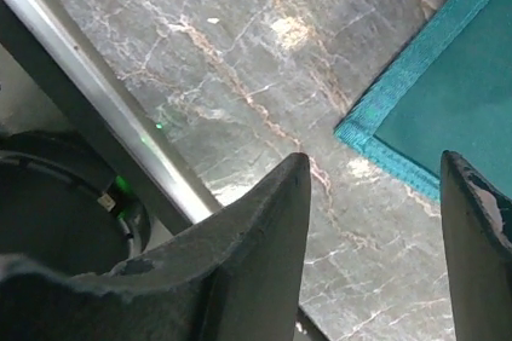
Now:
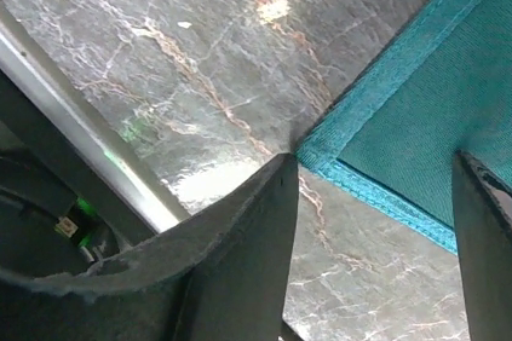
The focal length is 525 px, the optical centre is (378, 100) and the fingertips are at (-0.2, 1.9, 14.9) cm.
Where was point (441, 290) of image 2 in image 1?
[439, 267]
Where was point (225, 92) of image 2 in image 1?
[246, 80]
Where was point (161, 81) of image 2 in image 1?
[192, 71]
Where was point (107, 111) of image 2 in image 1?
[144, 99]
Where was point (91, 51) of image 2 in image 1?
[133, 45]
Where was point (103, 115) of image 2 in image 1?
[140, 102]
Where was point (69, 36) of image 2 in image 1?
[115, 32]
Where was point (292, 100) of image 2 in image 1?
[304, 87]
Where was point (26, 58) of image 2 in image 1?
[77, 52]
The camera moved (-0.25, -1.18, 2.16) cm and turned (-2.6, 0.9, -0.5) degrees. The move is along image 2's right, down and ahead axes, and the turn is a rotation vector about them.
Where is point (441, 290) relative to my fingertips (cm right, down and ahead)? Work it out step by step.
Match in image 1: (439, 267)
Lens distortion: small
With the camera's turn undone = (439, 267) rotated by (2.6, -0.9, 0.5) degrees = (429, 241)
Disparity in y = 241 − 290 = -49 px
Pixels from centre = 241 − 100 = 141 px
Depth = (focal length × move down − pixels from centre × move ahead) / disparity = (525 × (-1.18) − 141 × 2.16) / (-49) = (-619.5 − 304.56) / (-49) = -924.06 / (-49) = 18.9 cm
Right of the camera = (x − centre x) × depth / focal length = (441 − 378) × 18.9 / 525 = 2.3 cm
Down from the camera = (y − centre y) × depth / focal length = (290 − 100) × 18.9 / 525 = 6.8 cm
From the fingertips = (right, down, depth) − fingertips = (2.3, 6.8, 18.9) − (-0.2, 1.9, 14.9) = (2.5, 4.9, 4.0) cm
Between the fingers? no
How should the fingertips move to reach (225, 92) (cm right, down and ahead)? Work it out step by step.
Match in image 1: (246, 80)
Lens distortion: small
With the camera's turn undone = (246, 80) rotated by (2.6, -0.9, 0.5) degrees = (237, 55)
Disparity in y = 55 − 92 = -37 px
Pixels from centre = 55 − 100 = -45 px
Depth = (focal length × move down − pixels from centre × move ahead) / disparity = (525 × (-1.18) − (-45) × 2.16) / (-37) = (-619.5 − (-97.2)) / (-37) = -522.3 / (-37) = 14.1 cm
Right of the camera = (x − centre x) × depth / focal length = (225 − 378) × 14.1 / 525 = -4.1 cm
Down from the camera = (y − centre y) × depth / focal length = (92 − 100) × 14.1 / 525 = -0.2 cm
From the fingertips = (right, down, depth) − fingertips = (-4.1, -0.2, 14.1) − (-0.2, 1.9, 14.9) = (-3.9, -2.1, -0.8) cm
Between the fingers? no
